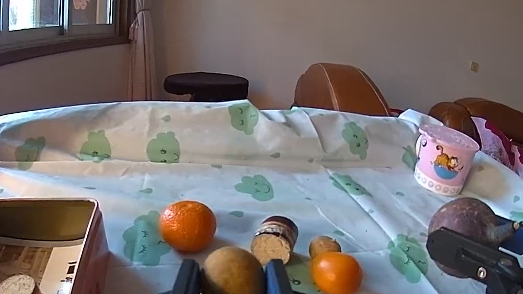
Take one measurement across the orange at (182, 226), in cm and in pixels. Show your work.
Physical size ≈ 4.6 cm
Edge pixels: (158, 226), (215, 226)
Size in pixels = 215 - 158 = 57 px
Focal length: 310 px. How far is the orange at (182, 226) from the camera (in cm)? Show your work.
Distance = focal length × physical size / size in pixels = 310 × 4.6 / 57 = 25.0 cm
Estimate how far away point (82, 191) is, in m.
0.30
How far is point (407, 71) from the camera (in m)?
2.18
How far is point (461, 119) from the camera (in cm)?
193.4
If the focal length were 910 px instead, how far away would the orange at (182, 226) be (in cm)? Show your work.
Distance = focal length × physical size / size in pixels = 910 × 4.6 / 57 = 73.4 cm
